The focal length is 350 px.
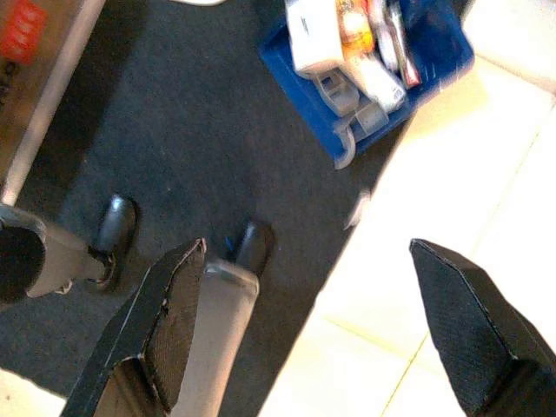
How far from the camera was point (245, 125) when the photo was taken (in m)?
0.665

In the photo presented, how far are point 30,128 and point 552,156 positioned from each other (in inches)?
39.85

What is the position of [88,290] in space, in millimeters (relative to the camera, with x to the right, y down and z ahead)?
(-385, 176, 712)

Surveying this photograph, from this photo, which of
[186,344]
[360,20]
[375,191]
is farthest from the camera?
[375,191]

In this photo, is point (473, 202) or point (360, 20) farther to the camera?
point (473, 202)

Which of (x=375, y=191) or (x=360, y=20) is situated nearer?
(x=360, y=20)

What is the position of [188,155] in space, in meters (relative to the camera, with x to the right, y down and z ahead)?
(-0.172, -0.095, 0.676)

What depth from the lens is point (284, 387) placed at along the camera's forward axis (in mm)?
742

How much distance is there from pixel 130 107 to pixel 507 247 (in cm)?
78.9

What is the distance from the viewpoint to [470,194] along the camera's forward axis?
0.686 metres

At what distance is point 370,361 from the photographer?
740 mm

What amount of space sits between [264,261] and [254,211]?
10.0 centimetres

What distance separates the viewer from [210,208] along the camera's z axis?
687mm

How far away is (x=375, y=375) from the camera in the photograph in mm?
743

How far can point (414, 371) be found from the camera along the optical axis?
2.394 ft

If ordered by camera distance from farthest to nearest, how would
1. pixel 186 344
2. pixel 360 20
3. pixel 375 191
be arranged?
pixel 375 191, pixel 360 20, pixel 186 344

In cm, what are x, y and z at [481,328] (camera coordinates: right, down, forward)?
(4.4, 2.7, 7.6)

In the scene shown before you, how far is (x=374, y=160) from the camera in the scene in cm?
66.8

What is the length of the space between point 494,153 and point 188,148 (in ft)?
1.939

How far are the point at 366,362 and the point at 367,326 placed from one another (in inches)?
3.40

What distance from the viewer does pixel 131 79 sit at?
663 mm

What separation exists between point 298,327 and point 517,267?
0.458 metres
